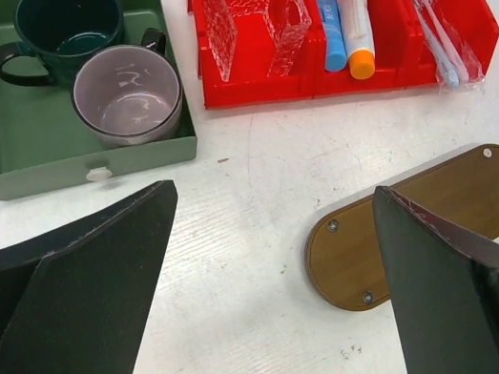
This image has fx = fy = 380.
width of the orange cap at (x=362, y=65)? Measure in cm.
2.6 cm.
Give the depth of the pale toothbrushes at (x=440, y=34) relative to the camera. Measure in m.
0.484 m.
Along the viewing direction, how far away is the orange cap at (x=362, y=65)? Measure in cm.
40.2 cm.
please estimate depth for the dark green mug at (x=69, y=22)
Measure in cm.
37.1 cm.
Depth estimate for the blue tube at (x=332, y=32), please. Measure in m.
0.428 m.
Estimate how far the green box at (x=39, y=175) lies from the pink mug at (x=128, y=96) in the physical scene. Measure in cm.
12.1 cm.
